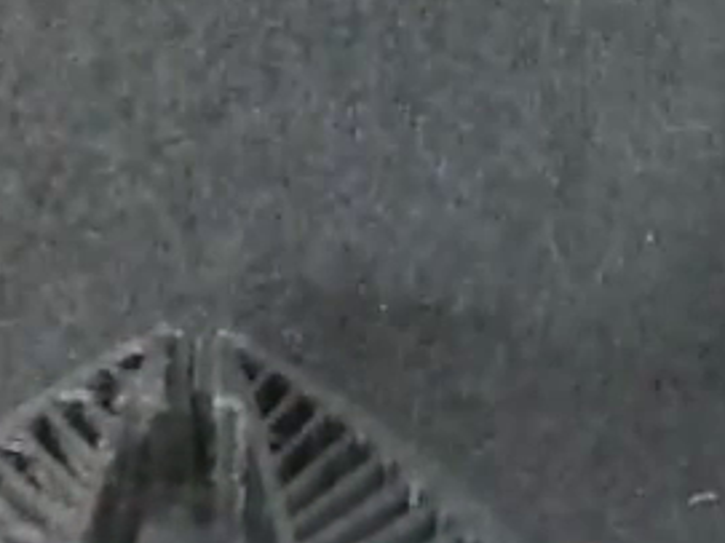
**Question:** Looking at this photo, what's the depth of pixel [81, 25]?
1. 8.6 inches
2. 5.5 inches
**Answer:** 2.

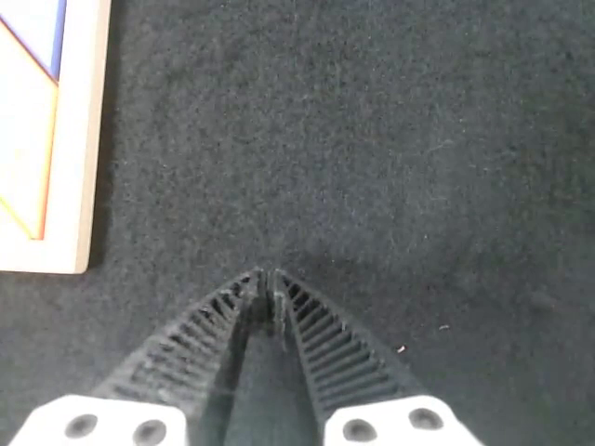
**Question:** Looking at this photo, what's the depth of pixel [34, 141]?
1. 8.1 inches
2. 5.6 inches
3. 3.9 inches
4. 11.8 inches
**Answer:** 2.

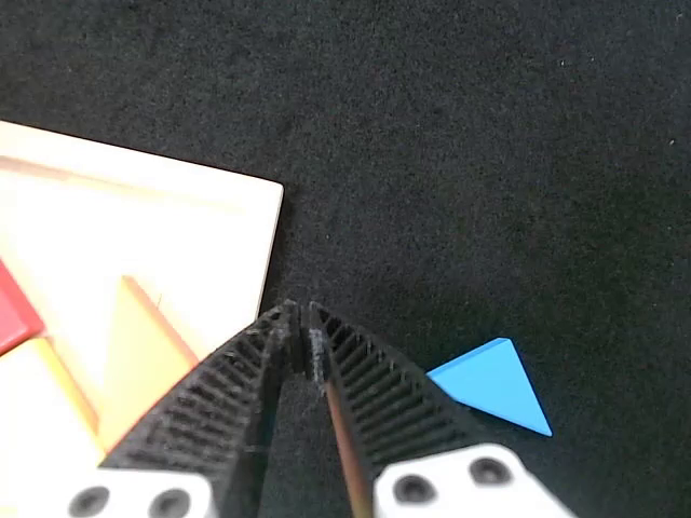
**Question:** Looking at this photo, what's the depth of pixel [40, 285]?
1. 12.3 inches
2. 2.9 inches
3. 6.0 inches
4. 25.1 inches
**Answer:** 3.

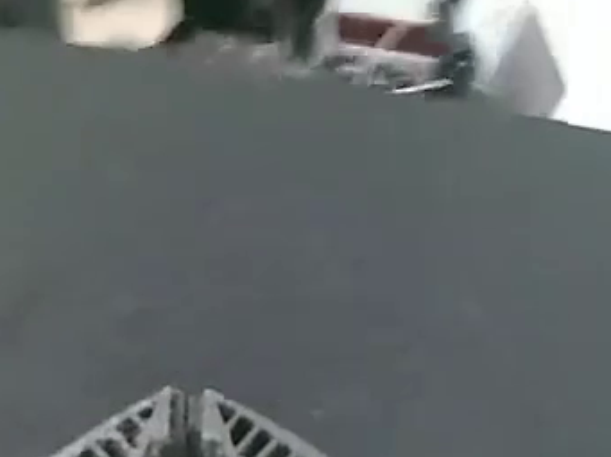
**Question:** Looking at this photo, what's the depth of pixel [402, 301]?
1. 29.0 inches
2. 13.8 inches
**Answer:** 2.

